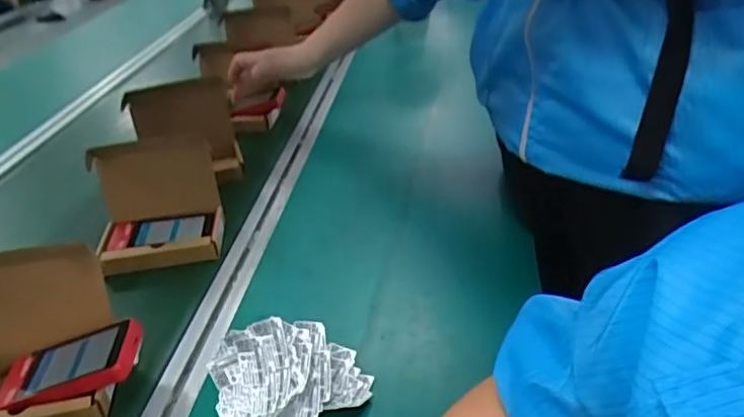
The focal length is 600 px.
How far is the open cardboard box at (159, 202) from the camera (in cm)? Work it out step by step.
Opposite edges: (96, 250), (224, 230)
Physical size ≈ 15.5 cm
Apparent size = √((224 - 96)² + (250 - 230)²) = 130 px
Depth = focal length · physical size / apparent size = 600 · 15.5 / 130 = 71.5 cm
